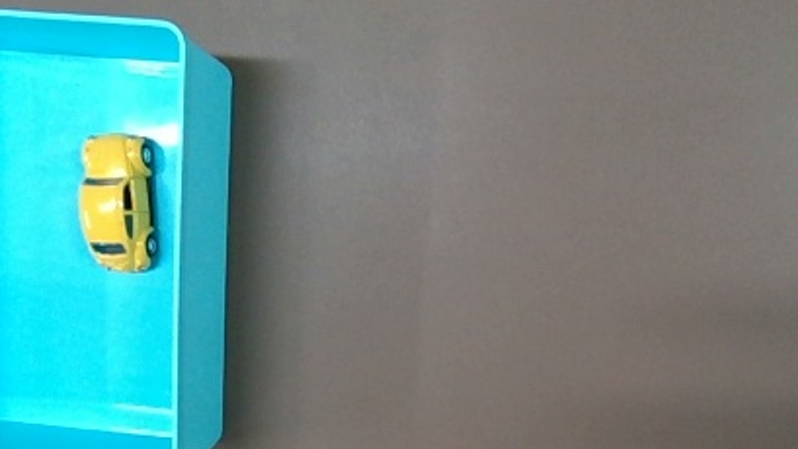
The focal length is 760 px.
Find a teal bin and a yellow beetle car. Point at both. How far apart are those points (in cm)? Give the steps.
Teal bin: at (28, 366), depth ≈ 62.2 cm
Yellow beetle car: at (114, 196), depth ≈ 55.4 cm
Offset in the image plane ≈ 16.7 cm
Depth offset = 62.2 − 55.4 = 6.8 cm
Distance = √(offset in the image plane² + depth offset²) = √(16.7² + 6.8²) = 18.0 cm
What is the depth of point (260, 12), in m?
0.57
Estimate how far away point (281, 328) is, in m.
0.60
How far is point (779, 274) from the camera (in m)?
0.57
